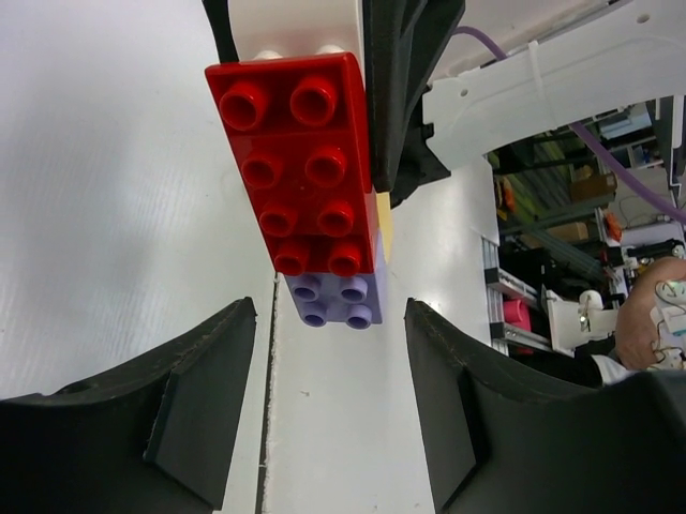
**Question:** Which is further off, pixel (307, 423) or the red studded plastic block? Return JSON.
**Answer:** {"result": "pixel (307, 423)"}

**Question:** Where in the image do you see the small lilac studded brick, and how far from the camera (in inches)? Return JSON.
**Answer:** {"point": [333, 301], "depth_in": 5.3}

